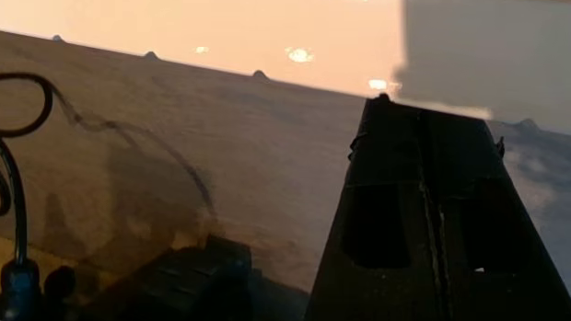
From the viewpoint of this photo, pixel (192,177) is 663 millimetres away.
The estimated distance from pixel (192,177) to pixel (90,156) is 138 millimetres.
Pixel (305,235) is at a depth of 620 millimetres.
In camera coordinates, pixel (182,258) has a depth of 603 millimetres.
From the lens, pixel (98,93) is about 688 millimetres away.
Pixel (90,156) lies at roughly 721 millimetres from the camera.
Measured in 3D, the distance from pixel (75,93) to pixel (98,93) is 33 millimetres.
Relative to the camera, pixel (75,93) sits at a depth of 703 millimetres.
